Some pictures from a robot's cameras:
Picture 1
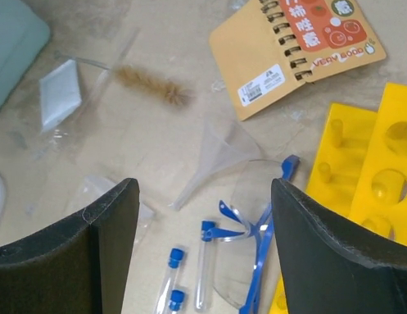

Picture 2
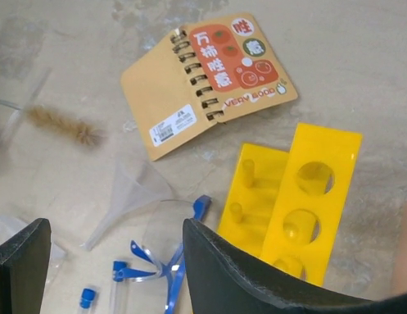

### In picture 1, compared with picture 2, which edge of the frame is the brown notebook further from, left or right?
left

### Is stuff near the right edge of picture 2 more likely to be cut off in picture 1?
yes

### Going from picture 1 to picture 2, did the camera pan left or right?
right

